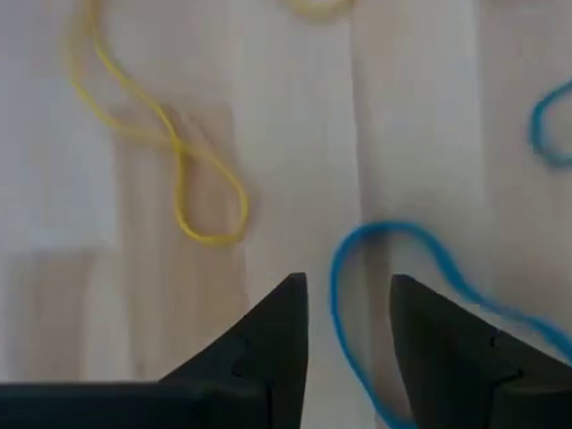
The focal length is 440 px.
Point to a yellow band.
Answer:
(181, 173)

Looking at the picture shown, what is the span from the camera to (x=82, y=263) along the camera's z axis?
16.0 cm

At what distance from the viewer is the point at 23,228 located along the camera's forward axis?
160mm

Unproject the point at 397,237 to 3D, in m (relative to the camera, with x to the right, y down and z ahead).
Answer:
(0.041, 0.009, 0.157)

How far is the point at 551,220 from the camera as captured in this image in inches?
6.13

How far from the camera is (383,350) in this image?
158 millimetres

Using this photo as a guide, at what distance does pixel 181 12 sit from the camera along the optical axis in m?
0.16

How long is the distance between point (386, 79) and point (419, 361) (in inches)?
4.20

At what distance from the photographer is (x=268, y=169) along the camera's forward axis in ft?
0.52

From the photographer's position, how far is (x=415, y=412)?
8.7cm

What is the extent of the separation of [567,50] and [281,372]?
0.527 feet

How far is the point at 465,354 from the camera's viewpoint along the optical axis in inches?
2.56

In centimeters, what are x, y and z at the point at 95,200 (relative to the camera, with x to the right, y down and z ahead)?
(-6.8, -0.5, 15.9)

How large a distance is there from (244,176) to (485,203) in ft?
0.29

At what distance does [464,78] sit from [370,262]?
7.6 cm

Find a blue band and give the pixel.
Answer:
(440, 258)
